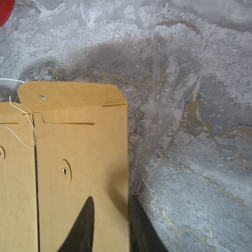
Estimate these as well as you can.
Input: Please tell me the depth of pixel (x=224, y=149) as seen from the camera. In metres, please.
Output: 0.134 meters
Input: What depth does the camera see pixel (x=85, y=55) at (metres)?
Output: 0.171 meters
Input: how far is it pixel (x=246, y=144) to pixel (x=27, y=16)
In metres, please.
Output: 0.312 meters
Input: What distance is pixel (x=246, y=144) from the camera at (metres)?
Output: 0.130 meters
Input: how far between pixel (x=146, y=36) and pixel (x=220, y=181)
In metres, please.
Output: 0.148 meters
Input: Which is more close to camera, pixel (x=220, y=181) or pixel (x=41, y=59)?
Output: pixel (x=220, y=181)
